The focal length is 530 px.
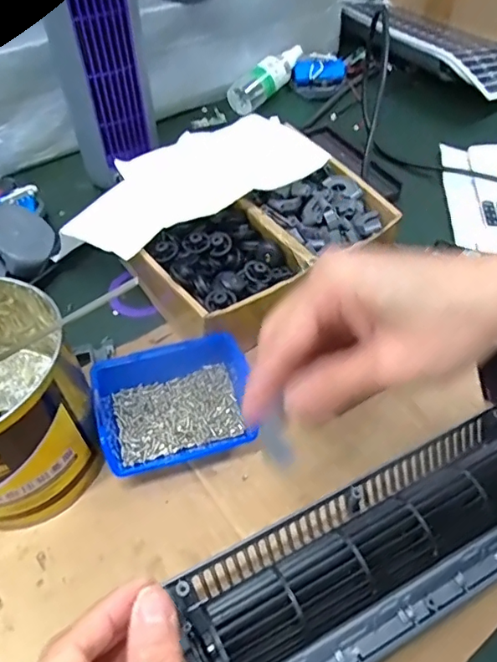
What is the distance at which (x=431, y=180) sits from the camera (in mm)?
592

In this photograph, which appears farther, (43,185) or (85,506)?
(43,185)

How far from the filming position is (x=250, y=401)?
0.834 feet

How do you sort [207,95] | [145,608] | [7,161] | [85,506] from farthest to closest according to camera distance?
[207,95], [7,161], [85,506], [145,608]

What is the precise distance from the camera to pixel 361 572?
0.290 metres

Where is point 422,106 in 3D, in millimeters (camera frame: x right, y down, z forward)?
(243, -313, 734)

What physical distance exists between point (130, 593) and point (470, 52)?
0.741 m

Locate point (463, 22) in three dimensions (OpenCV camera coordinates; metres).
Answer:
(0.329, -0.473, 0.807)

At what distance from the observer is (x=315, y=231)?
1.511 feet

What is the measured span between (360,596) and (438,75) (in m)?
0.648

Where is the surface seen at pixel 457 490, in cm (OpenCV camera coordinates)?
(12.7, 9.7, 31.9)

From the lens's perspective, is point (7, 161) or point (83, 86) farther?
point (7, 161)

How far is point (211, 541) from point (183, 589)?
67mm

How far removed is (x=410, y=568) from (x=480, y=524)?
0.178 ft

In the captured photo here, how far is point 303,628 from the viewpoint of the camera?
277 millimetres

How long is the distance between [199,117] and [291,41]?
0.179 meters

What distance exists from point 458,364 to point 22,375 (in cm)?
30.4

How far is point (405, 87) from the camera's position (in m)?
0.740

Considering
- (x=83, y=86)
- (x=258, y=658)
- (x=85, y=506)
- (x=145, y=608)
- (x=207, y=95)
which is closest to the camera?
(x=145, y=608)

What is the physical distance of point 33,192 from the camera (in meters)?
0.523

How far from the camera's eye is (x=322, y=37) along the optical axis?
2.405 feet

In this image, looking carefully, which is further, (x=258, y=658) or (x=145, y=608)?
(x=258, y=658)

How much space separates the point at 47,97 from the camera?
601 mm
